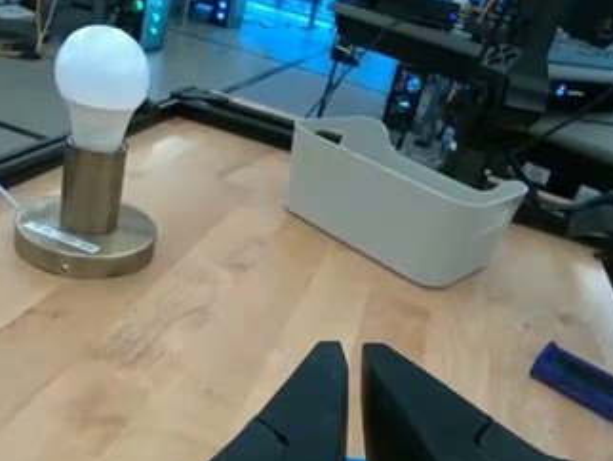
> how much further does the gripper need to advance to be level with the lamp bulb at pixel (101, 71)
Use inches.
Looks like 11.7 in.
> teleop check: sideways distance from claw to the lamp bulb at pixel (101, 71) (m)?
Around 0.129 m left.
